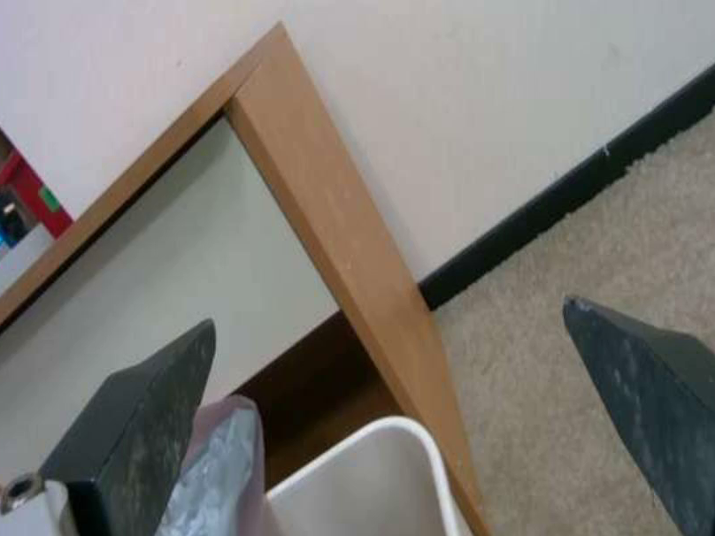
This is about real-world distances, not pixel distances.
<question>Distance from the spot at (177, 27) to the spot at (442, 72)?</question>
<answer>0.398 metres.</answer>
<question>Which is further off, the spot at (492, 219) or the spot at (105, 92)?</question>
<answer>The spot at (492, 219).</answer>
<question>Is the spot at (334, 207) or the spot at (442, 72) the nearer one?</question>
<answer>The spot at (334, 207).</answer>
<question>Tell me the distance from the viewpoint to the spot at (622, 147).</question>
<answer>0.746 metres.</answer>
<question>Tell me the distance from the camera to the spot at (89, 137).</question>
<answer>0.664 metres.</answer>
